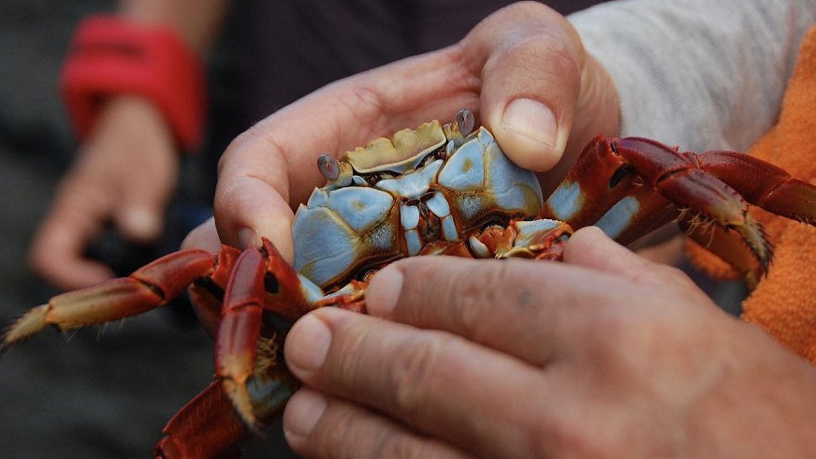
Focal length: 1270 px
For the red wristband at [133, 73], the width is 0.066 m.
Out of the red wristband at [133, 73] and the blue crab shell at [410, 204], the one further from the camera is the red wristband.
The estimated length of the blue crab shell at [410, 204] is 0.070 m.
